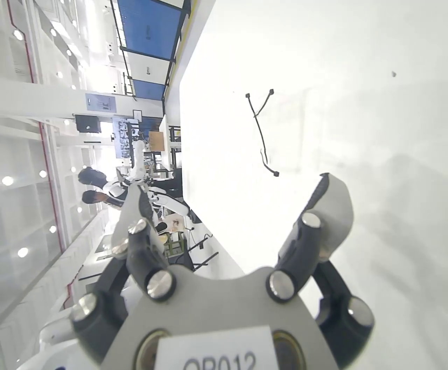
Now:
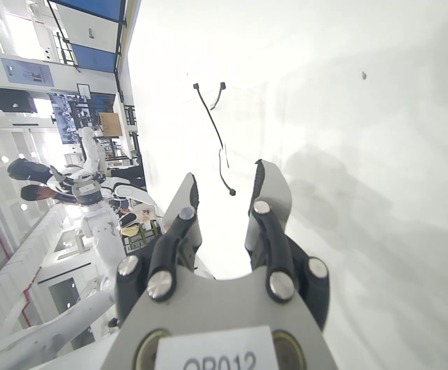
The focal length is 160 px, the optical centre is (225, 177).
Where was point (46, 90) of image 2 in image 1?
[110, 115]
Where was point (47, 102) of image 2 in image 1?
[109, 125]
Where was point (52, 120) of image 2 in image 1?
[111, 138]
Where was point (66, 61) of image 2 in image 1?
[127, 93]
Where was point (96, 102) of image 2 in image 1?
[145, 124]
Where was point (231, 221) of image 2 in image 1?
[269, 216]
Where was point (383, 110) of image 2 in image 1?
[415, 98]
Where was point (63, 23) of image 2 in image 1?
[130, 65]
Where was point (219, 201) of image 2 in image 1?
[257, 197]
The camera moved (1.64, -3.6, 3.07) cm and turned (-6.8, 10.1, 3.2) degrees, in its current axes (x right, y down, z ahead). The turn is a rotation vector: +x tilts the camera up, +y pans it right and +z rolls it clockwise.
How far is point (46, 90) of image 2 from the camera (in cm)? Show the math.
In image 1: (110, 115)
Lens distortion: too large to triangulate
Depth: about 324.0 cm
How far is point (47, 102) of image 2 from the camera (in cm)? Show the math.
In image 1: (109, 125)
Lens distortion: too large to triangulate
Depth: about 340.2 cm
